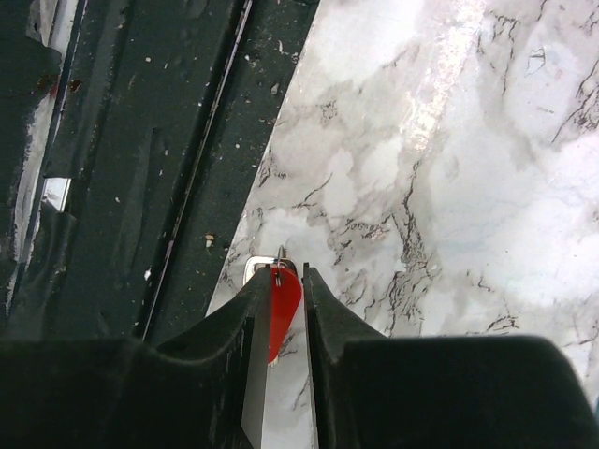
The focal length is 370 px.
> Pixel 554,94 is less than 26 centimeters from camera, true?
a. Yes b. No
a.
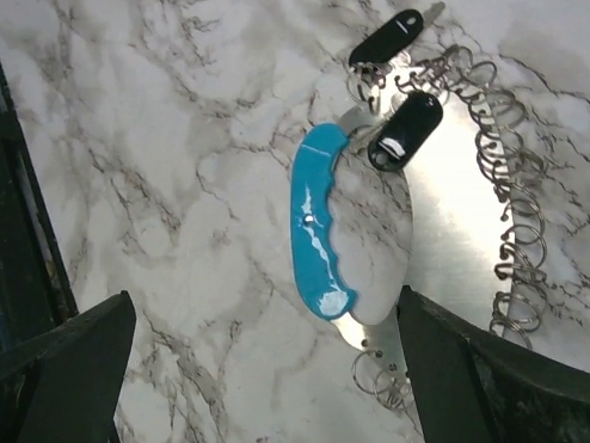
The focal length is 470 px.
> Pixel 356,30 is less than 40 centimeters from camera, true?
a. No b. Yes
b.
